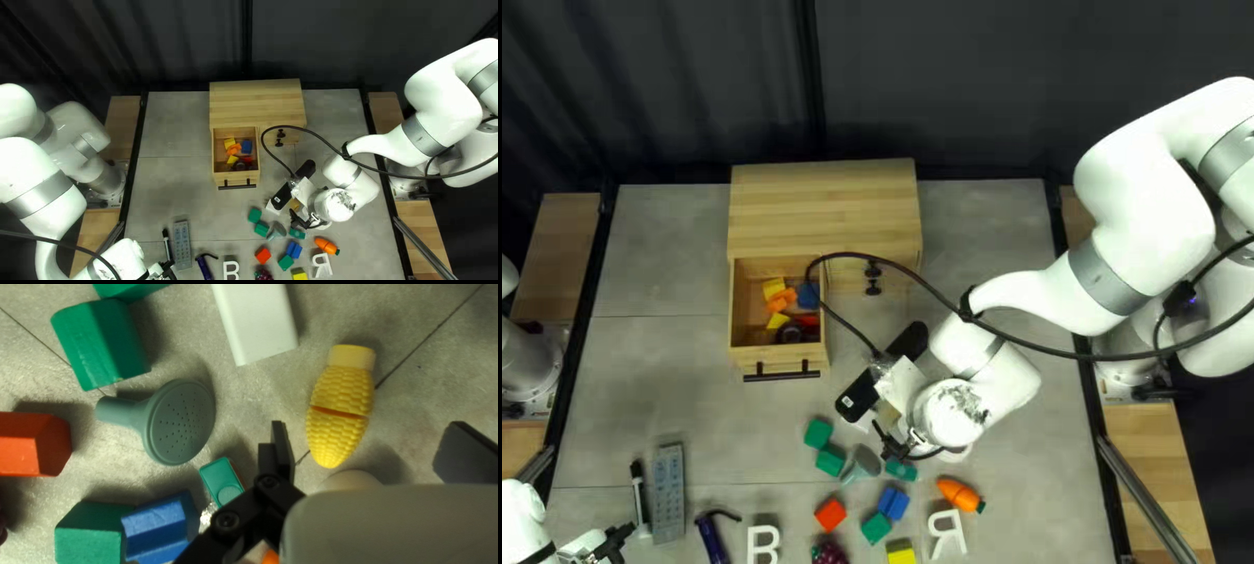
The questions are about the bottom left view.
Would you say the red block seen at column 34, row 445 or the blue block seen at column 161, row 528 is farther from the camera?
The blue block
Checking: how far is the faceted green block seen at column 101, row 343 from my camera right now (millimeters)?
141 millimeters
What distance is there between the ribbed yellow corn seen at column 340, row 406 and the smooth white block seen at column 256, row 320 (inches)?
2.7 inches
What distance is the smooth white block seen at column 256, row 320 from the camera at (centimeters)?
15.6 centimeters
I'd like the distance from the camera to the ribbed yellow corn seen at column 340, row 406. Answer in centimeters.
16.0 centimeters
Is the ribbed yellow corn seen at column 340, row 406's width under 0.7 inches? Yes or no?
No
